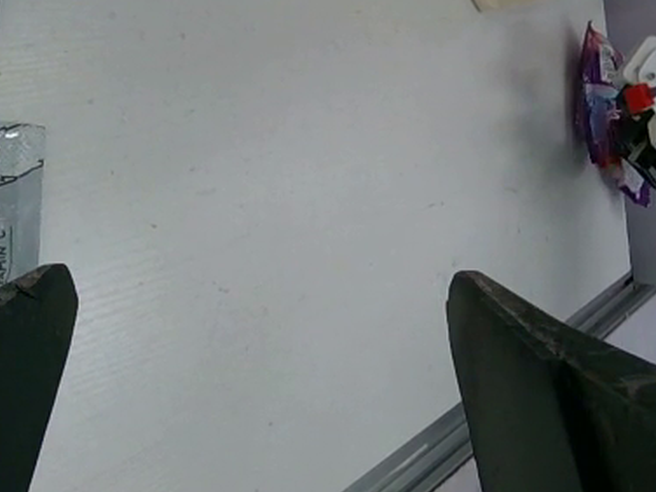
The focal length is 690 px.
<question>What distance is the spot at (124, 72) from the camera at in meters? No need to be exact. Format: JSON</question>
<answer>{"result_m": 0.32}</answer>
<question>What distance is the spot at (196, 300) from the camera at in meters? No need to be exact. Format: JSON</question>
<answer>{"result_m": 0.36}</answer>
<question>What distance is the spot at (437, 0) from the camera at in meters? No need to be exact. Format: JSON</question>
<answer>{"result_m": 0.51}</answer>
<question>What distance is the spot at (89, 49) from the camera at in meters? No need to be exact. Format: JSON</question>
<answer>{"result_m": 0.31}</answer>
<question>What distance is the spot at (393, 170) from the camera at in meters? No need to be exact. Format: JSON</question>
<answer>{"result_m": 0.48}</answer>
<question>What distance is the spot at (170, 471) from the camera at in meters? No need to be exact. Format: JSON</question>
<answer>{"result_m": 0.35}</answer>
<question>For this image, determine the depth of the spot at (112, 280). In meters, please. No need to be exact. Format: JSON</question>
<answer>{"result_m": 0.32}</answer>
